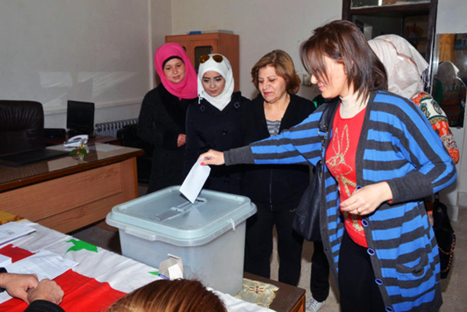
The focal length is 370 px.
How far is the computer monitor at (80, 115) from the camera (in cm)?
362.9
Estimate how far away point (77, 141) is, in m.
2.898
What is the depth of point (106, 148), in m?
2.971
